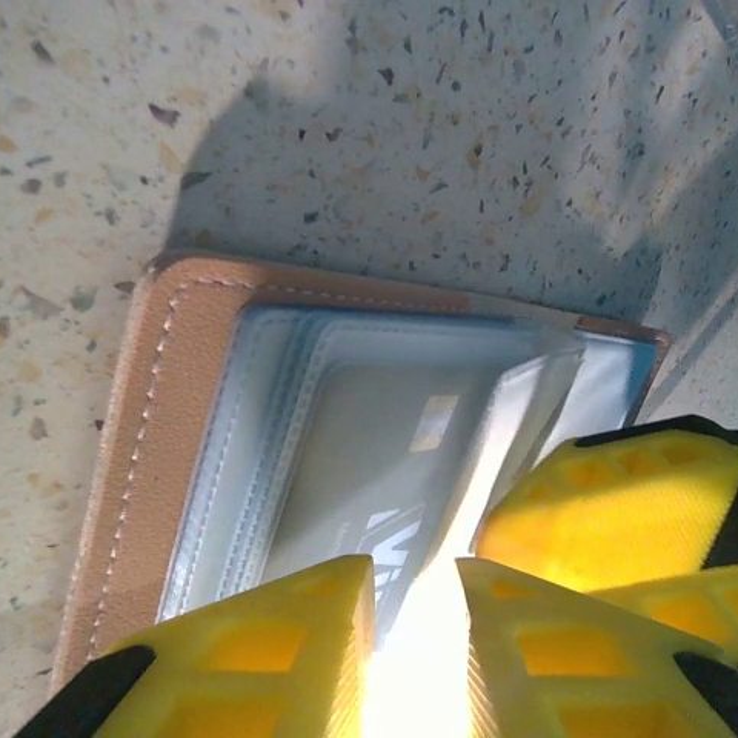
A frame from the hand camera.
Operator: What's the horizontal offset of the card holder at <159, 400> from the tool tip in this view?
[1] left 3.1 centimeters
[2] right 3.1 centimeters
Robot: 1
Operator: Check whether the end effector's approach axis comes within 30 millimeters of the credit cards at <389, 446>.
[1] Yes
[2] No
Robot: 1
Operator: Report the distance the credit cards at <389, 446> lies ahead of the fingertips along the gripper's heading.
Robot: 1.6 centimeters
